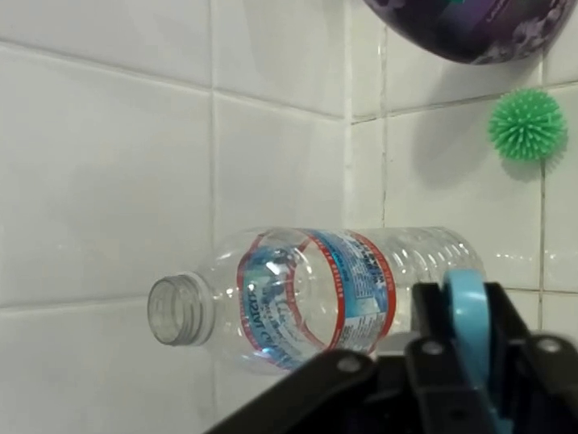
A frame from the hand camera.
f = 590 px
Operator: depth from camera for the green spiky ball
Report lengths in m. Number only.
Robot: 0.303
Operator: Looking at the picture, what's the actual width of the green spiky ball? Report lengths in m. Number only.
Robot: 0.040
